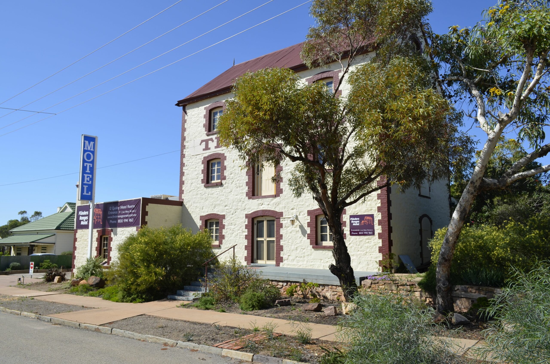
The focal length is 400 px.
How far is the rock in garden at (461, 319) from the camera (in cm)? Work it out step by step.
Edge pixels: (451, 321), (469, 321)
Physical size ≈ 38.8 cm
Apparent size = 469 − 451 = 18 px
Depth = focal length × physical size ÷ apparent size = 400 × 38.8 ÷ 18 = 862.2 cm
